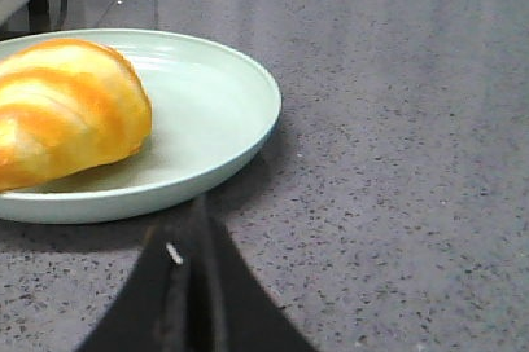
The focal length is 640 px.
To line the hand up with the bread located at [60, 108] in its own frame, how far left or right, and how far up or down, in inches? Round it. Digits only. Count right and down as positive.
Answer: (-2, 1)
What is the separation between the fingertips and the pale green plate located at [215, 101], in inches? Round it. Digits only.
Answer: 10
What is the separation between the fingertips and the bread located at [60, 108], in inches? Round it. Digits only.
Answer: 6
